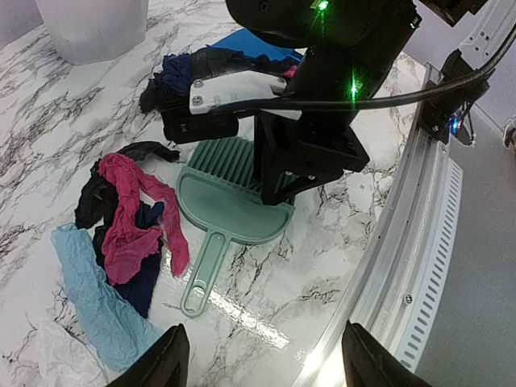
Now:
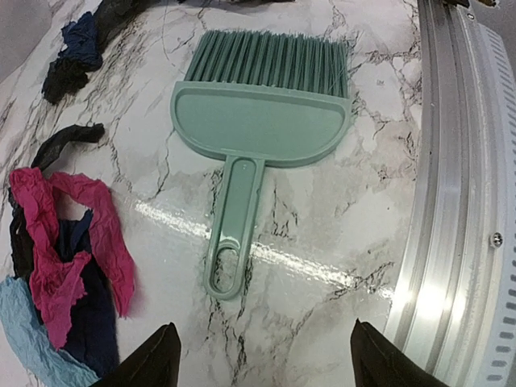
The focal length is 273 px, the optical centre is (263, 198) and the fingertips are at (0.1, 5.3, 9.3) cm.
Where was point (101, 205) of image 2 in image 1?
[171, 201]
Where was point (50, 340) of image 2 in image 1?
[108, 277]
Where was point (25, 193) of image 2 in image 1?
[120, 173]
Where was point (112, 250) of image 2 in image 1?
[174, 232]
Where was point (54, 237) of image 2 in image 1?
[135, 210]
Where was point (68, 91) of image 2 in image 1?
[157, 108]
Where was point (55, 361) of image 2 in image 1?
[108, 291]
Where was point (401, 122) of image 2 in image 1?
[366, 214]
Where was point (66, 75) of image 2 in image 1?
[164, 98]
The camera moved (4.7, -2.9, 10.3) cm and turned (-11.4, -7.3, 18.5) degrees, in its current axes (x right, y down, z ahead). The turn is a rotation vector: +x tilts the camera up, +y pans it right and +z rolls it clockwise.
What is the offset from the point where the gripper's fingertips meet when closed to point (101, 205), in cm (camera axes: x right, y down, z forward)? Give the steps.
Match in image 1: (171, 201)
Lens distortion: too large to triangulate
Depth by eye ≈ 14.8 cm
Right of the camera ≈ -10.0 cm
Down from the camera ≈ 0.4 cm
Offset = (right, down, depth) - fingertips = (-10.0, 0.4, 14.8) - (0.1, 5.3, 9.3) = (-10.1, -4.9, 5.5) cm
Would closing now pinch that exact spot? no
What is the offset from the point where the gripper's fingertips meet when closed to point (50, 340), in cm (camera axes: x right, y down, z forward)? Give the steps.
Match in image 1: (108, 277)
Lens distortion: too large to triangulate
Depth by eye ≈ 11.1 cm
Right of the camera ≈ -12.5 cm
Down from the camera ≈ 8.3 cm
Offset = (right, down, depth) - fingertips = (-12.5, 8.3, 11.1) - (0.1, 5.3, 9.3) = (-12.6, 3.0, 1.8) cm
Would closing now pinch that exact spot? no
